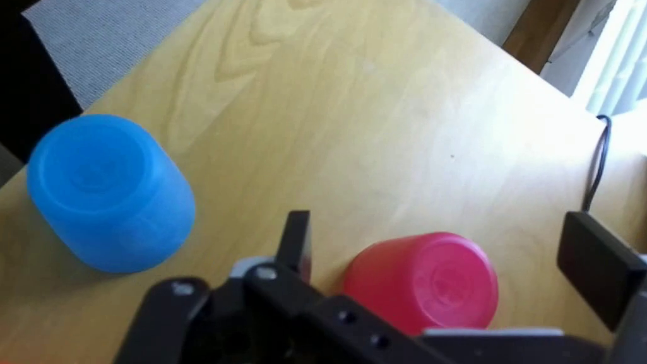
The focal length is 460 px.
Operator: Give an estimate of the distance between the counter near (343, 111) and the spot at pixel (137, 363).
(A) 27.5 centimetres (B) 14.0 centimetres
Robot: (A)
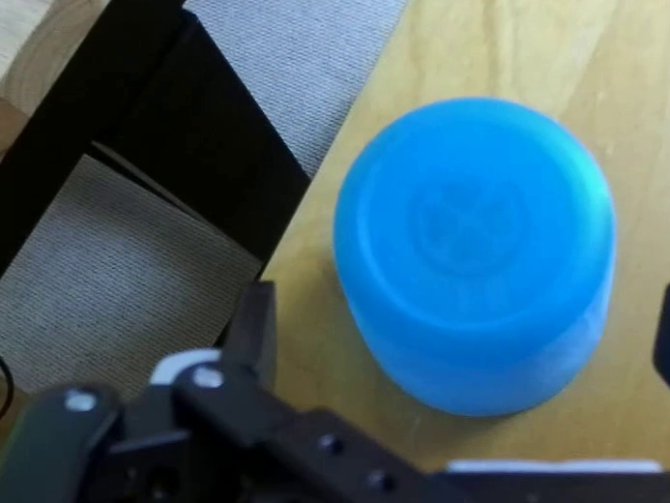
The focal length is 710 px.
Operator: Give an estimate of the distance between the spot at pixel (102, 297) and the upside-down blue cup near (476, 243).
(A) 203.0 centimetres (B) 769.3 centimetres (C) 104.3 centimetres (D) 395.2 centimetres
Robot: (C)
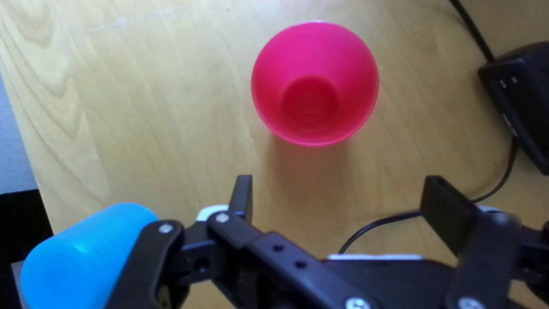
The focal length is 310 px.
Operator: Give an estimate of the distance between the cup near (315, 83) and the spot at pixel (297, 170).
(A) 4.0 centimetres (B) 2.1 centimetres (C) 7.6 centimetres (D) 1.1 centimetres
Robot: (C)
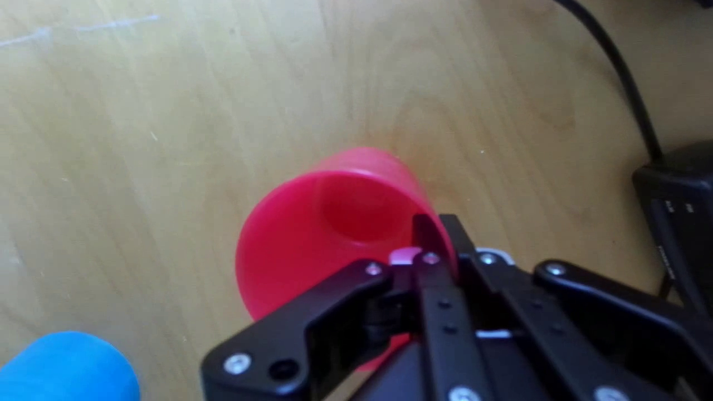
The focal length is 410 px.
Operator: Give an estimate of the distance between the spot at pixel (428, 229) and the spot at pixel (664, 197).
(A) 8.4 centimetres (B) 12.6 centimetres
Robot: (B)
